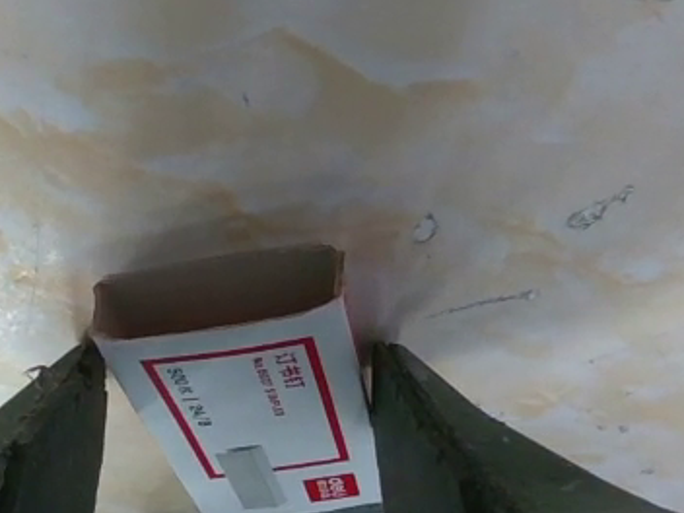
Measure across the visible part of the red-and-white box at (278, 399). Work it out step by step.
Actual span ≈ 3.8 cm
Endpoints: (145, 423), (363, 385)
Span in the image = √((363 − 145)² + (423 − 385)²) = 221 px
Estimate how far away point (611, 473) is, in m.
0.184
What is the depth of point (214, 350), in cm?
13.1
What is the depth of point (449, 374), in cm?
15.5
